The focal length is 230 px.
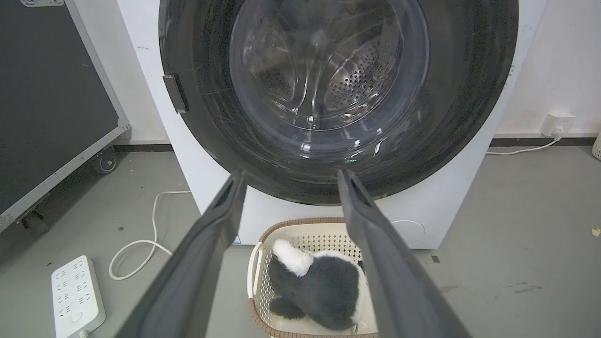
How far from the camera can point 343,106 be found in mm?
427

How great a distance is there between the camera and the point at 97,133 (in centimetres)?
93.0

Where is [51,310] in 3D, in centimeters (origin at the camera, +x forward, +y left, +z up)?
(54.7, 64.3, -38.0)

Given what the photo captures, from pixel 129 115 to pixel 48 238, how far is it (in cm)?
58.5

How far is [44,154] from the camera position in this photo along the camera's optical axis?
2.398 ft

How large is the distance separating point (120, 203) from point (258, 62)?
86.1 cm

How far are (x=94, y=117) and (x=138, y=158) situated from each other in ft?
0.918

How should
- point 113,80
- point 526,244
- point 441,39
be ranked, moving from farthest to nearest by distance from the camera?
point 113,80, point 526,244, point 441,39

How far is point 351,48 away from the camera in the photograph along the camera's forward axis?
1.208 feet

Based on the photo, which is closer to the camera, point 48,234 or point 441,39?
point 441,39

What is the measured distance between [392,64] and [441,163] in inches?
7.28

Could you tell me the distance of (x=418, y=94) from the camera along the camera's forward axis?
365mm

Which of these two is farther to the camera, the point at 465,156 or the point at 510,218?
the point at 510,218

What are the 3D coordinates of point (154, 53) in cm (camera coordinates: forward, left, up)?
(35.8, 23.3, 17.7)

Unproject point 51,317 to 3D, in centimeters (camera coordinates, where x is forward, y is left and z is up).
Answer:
(53.5, 63.1, -38.9)

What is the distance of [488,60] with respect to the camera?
0.952 feet

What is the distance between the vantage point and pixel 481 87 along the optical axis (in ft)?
1.010

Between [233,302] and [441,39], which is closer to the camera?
[441,39]

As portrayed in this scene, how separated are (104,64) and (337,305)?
4.052ft

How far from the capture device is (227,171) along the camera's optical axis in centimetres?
44.5

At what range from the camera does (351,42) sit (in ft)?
1.190

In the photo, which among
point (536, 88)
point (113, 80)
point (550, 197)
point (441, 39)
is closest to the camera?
point (441, 39)

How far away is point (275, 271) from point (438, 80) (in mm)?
474
